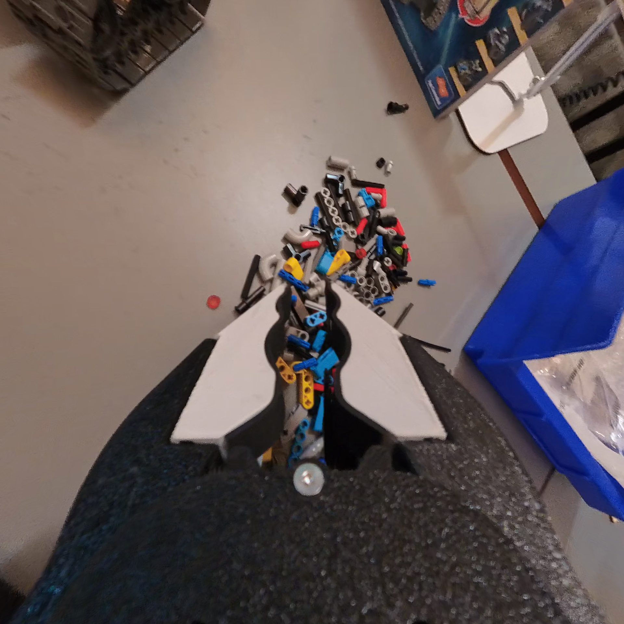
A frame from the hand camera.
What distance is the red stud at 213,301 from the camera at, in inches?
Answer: 6.6in
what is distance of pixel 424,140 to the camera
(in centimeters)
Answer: 25.6cm
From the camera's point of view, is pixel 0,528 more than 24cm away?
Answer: no
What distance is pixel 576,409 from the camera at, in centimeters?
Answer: 23.7cm
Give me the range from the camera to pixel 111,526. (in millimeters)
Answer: 48mm
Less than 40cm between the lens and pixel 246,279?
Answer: yes
